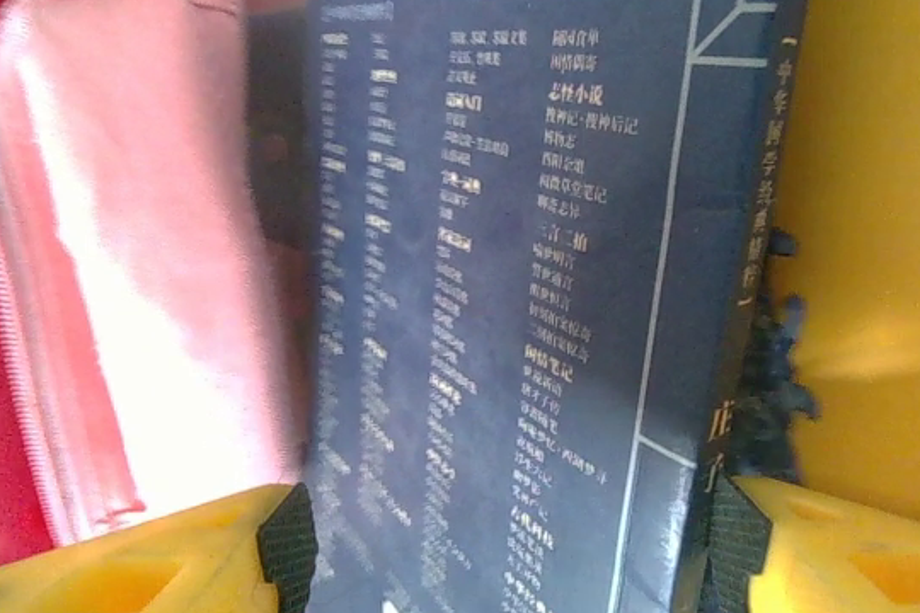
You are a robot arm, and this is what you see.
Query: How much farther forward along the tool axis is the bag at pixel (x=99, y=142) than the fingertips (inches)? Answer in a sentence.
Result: The approach depth from the fingertips to the bag at pixel (x=99, y=142) is about 3.4 in.
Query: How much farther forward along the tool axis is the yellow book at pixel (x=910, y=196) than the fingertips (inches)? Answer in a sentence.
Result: The approach depth from the fingertips to the yellow book at pixel (x=910, y=196) is about 0.4 in.
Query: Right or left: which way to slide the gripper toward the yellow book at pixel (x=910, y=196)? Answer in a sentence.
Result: Relative to the gripper, the yellow book at pixel (x=910, y=196) is on the right.
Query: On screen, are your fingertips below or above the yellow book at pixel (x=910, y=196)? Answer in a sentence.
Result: In the 2D image, the fingertips are below the yellow book at pixel (x=910, y=196).
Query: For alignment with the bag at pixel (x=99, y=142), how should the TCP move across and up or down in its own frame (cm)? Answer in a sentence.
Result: In the gripper frame, pointing the fingers straight at the bag at pixel (x=99, y=142) calls for a shift of 9.6 cm to the left and 2.8 cm up.
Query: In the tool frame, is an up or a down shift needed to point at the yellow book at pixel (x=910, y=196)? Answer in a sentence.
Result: In the tool frame, the vertical direction toward the yellow book at pixel (x=910, y=196) is up.
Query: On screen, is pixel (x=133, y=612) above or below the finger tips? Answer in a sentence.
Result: Pixel (x=133, y=612) appears below the finger tips in the image.
